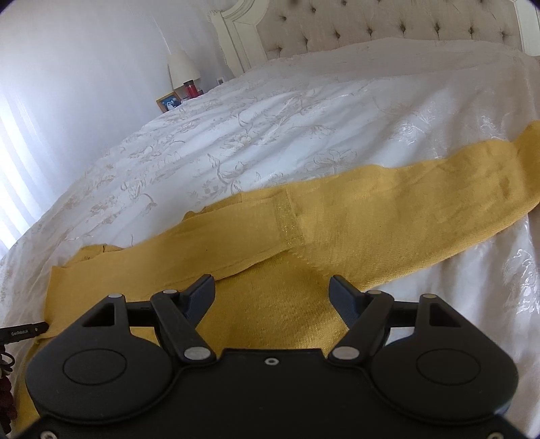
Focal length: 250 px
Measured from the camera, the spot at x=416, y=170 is 0.24 meters away.
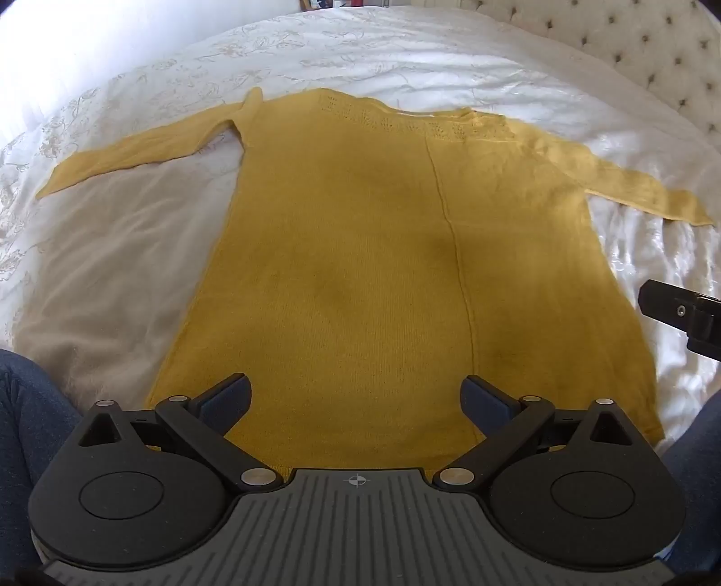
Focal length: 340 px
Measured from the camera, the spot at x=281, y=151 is 0.34 meters away.
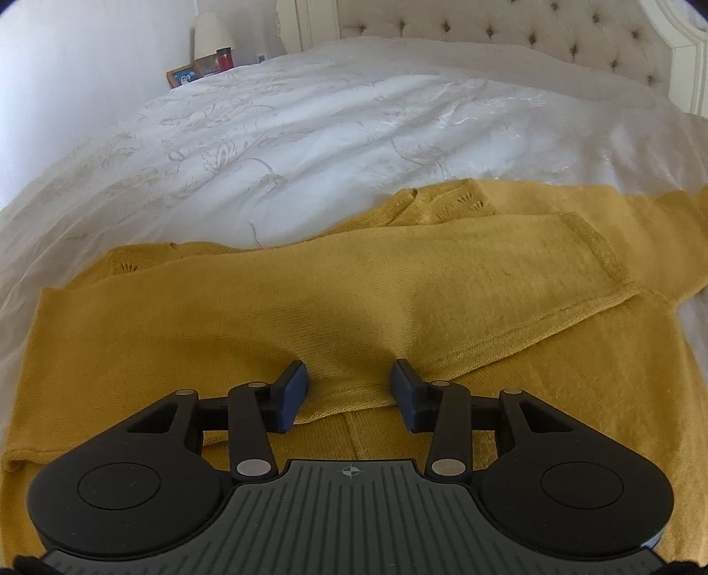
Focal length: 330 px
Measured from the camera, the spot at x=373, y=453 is 0.11 meters away.
